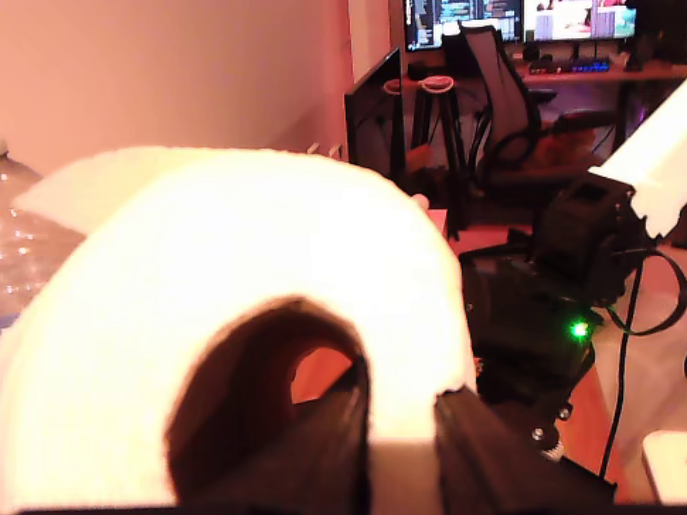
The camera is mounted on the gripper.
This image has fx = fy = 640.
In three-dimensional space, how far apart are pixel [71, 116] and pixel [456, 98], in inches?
77.8 in
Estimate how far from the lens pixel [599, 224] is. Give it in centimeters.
43.1 cm
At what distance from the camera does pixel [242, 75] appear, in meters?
1.410 m
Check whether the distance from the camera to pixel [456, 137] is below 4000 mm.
yes
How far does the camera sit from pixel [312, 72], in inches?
73.8 in
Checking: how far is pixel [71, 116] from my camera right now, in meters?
0.877 m
